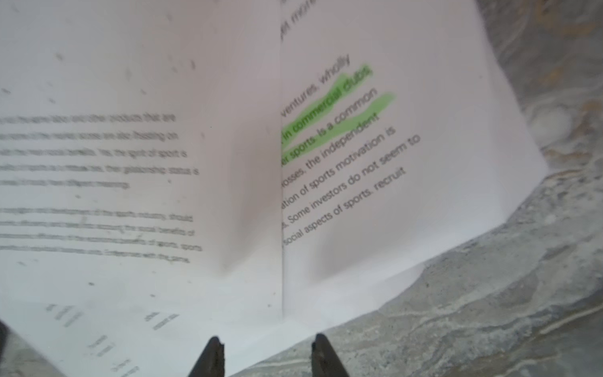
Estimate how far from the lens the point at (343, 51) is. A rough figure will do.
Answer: About 9 centimeters from the camera.
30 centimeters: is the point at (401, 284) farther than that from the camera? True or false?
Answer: False.
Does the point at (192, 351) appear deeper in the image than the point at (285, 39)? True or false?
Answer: True.
